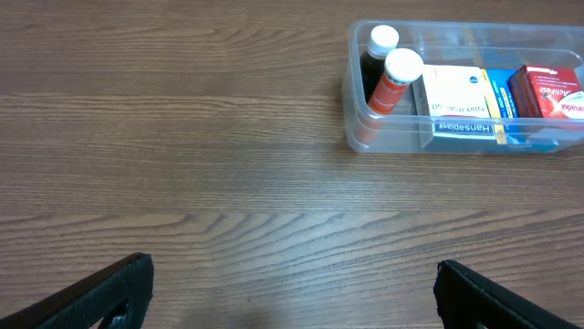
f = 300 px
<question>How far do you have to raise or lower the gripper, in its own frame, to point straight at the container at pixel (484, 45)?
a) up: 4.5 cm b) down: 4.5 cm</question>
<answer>a</answer>
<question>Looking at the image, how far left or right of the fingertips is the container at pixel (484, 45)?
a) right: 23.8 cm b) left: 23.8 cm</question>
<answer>a</answer>
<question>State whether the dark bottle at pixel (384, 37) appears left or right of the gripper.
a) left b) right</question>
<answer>b</answer>
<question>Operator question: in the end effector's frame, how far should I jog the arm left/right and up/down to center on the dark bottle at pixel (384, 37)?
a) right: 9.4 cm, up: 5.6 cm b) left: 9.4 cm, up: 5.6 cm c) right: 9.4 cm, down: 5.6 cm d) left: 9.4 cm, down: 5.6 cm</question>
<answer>a</answer>
